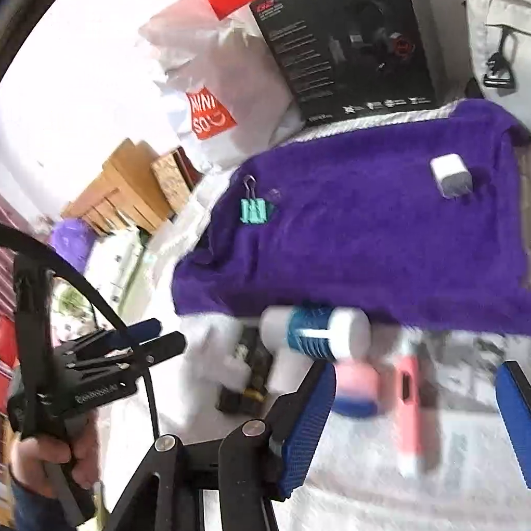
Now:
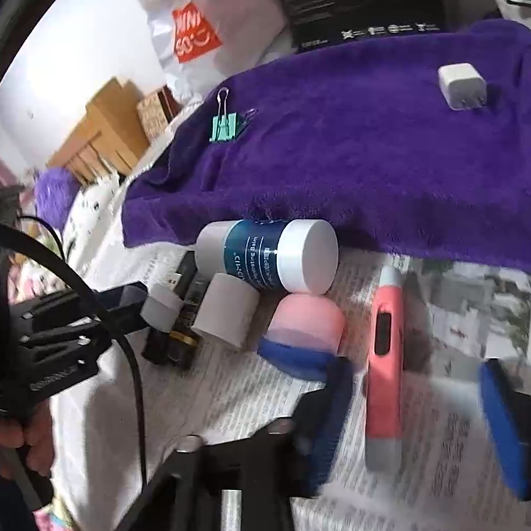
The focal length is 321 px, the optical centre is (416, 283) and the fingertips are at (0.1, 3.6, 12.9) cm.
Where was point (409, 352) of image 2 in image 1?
[424, 396]
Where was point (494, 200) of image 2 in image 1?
[473, 298]
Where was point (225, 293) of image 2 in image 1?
[289, 363]
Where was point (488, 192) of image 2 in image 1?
[469, 291]
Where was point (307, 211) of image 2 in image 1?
[343, 300]
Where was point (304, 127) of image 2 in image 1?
[325, 216]
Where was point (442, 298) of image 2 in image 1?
[445, 357]
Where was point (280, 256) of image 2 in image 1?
[331, 337]
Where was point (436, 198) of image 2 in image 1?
[434, 297]
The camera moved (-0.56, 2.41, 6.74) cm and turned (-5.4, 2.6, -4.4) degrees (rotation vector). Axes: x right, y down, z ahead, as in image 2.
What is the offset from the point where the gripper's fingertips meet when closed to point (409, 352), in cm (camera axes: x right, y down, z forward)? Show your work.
Same point in image 1: (424, 396)
Lens distortion: too large to triangulate
Depth ~ 13.6 cm
Right of the camera = (x - centre x) * depth / focal length = (409 - 416) * 13.6 / 321 = -0.3 cm
Down from the camera = (y - centre y) * depth / focal length = (352 - 283) * 13.6 / 321 = 2.9 cm
From the fingertips = (right, down, depth) - fingertips = (-0.3, 2.9, 13.6) - (0.1, 3.6, 12.9) = (-0.4, -0.7, 0.7) cm
Would closing now pinch that exact spot? maybe
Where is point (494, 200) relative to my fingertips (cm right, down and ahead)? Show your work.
Same point in image 1: (473, 298)
Lens distortion: small
Corrected for the turn = (473, 298) rotated by (5.4, -2.6, 4.4) degrees = (458, 271)
Shift in y = 271 - 200 = 71 px
Pixels from centre = 271 - 283 = -12 px
Depth = (focal length * move down - pixels from centre * move ahead) / shift = (321 * 2.41 - (-12) * 6.74) / 71 = (773.61 - (-80.88)) / 71 = 854.49 / 71 = 12.0 cm
Right of the camera ~ 3.0 cm
Down from the camera ~ -3.3 cm
From the fingertips = (right, down, depth) - fingertips = (3.0, -3.3, 12.0) - (0.1, 3.6, 12.9) = (2.9, -6.9, -0.9) cm
Would closing now pinch that exact spot? no
